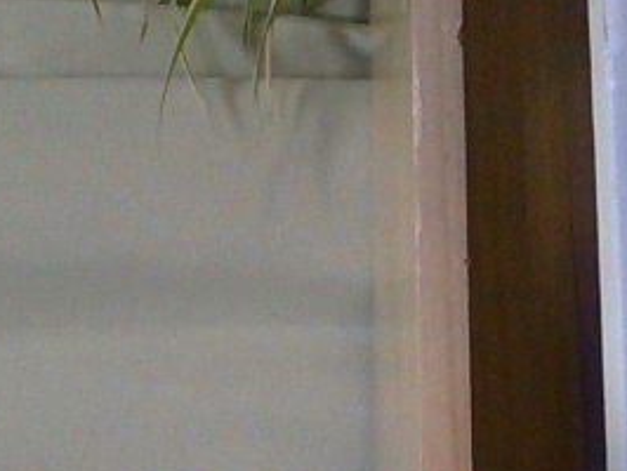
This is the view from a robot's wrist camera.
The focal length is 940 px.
In terms of distance to the camera, between the spot at (5, 180) and the spot at (425, 109) the larger belongs to the spot at (5, 180).
The camera sees the spot at (338, 250) at a depth of 485 mm.
The spot at (321, 264) appears at a camera distance of 484 mm.
